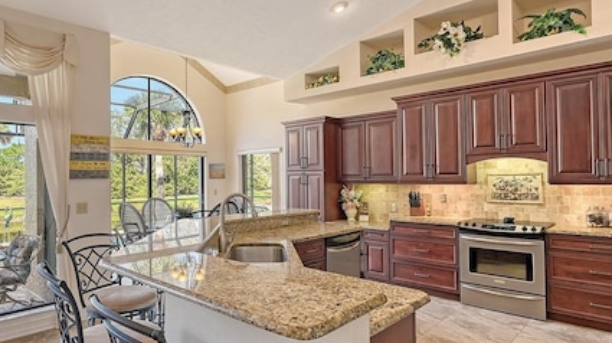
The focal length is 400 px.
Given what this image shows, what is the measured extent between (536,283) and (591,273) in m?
0.44

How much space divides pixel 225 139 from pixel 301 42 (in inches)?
149

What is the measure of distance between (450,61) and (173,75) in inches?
207

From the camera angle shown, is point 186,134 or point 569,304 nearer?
point 569,304

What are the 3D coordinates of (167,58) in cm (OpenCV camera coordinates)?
(-278, -225, 770)

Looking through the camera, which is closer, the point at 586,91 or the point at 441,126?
the point at 586,91

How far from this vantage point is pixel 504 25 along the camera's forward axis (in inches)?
179

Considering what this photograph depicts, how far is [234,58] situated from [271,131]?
8.61 ft

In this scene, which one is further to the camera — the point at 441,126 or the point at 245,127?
the point at 245,127

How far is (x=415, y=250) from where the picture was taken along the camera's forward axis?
5.01 meters

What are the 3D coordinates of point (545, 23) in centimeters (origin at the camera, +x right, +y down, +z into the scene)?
(235, -147, 436)

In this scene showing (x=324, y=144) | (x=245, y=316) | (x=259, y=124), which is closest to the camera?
(x=245, y=316)

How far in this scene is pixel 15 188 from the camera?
3566 mm

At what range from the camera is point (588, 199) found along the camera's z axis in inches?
177

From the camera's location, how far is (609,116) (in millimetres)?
4017

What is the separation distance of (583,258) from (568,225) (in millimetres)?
618

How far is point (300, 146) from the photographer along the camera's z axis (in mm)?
6242

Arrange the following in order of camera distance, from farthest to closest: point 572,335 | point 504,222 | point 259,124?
point 259,124 > point 504,222 > point 572,335

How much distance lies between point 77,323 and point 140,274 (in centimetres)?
39

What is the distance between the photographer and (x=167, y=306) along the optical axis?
6.40ft

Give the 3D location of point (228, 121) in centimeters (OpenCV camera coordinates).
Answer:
(-174, -108, 862)

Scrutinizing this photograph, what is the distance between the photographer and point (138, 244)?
262 centimetres

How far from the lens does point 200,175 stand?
27.3 ft
